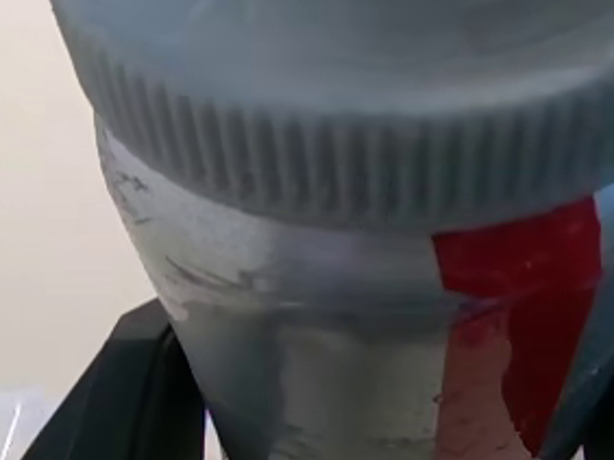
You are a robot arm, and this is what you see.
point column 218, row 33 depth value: 58 millimetres
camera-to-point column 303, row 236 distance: 62 millimetres
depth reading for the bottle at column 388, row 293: 64 millimetres
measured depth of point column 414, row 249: 61 millimetres
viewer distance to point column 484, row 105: 53 millimetres
